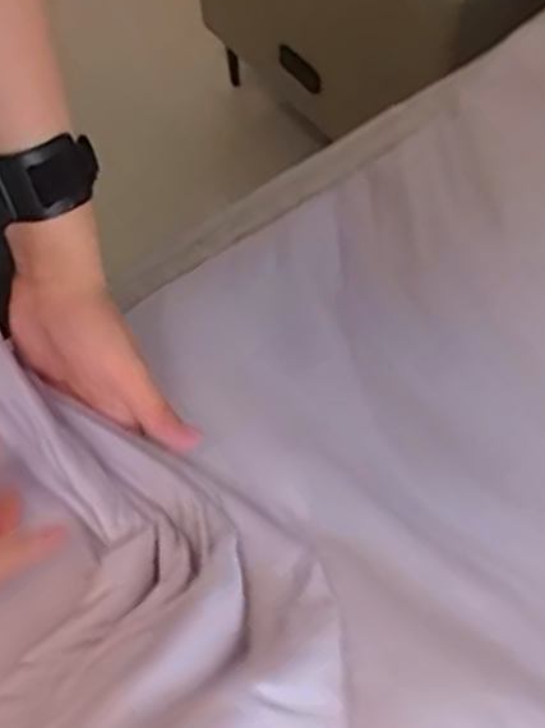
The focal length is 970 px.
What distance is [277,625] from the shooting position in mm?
495

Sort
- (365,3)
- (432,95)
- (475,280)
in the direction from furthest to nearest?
(365,3), (432,95), (475,280)

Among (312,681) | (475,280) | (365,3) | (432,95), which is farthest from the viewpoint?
(365,3)

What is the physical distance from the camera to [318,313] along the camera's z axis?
0.593 metres

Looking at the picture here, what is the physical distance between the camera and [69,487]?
496 mm

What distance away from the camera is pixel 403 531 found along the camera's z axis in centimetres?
51.9

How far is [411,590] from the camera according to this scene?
0.507 meters

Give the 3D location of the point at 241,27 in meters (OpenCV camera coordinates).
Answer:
(-0.041, -0.444, 1.261)

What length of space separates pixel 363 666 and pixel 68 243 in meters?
0.257

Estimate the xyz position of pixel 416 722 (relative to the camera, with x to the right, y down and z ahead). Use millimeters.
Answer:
(69, 170, 476)

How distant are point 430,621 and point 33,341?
25.3cm

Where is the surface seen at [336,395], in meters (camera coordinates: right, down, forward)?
(0.037, 0.018, 0.561)

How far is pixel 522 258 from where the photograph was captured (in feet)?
1.771

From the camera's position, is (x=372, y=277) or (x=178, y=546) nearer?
(x=178, y=546)

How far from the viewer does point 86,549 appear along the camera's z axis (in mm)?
502

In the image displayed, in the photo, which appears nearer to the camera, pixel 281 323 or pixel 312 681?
pixel 312 681

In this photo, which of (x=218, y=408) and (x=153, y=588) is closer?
(x=153, y=588)

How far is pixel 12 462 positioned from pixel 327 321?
20.1cm

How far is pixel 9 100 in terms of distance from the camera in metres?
0.457

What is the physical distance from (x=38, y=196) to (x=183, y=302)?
15.2cm

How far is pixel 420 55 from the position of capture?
0.947 meters

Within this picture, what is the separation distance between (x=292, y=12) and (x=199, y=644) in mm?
849

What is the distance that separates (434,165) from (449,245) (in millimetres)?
81
